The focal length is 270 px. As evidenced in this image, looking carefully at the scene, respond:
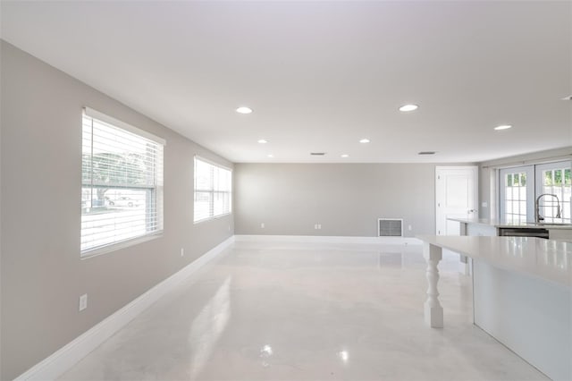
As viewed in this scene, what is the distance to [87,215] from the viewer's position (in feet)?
7.59

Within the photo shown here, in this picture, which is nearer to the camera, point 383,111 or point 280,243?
point 383,111

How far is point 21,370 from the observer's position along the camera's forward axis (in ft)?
5.55

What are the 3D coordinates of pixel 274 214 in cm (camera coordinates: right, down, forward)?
(-31, 65, 747)

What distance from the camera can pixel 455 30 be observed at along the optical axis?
145 cm

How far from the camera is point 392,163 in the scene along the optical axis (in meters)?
7.24

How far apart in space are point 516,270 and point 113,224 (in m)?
3.23

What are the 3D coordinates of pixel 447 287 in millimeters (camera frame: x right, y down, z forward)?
(2273, 1366, 3820)

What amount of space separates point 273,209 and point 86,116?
5.49m

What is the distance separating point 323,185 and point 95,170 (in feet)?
18.7

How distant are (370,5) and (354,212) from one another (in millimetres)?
6407

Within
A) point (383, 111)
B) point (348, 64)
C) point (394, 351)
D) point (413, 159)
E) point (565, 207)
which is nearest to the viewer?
point (348, 64)

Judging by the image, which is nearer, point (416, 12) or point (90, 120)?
point (416, 12)

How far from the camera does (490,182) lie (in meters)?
6.78

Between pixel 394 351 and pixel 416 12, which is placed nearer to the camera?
pixel 416 12

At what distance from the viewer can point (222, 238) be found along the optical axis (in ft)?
21.1

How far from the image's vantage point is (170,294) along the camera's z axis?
3510mm

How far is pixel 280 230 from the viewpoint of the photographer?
748cm

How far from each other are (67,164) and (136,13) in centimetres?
136

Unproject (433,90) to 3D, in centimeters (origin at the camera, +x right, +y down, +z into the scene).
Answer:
(124, -84, 229)

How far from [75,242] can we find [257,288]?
7.44 ft

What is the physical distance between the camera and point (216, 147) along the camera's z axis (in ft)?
16.7

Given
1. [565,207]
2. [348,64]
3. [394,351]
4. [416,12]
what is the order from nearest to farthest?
[416,12] < [348,64] < [394,351] < [565,207]
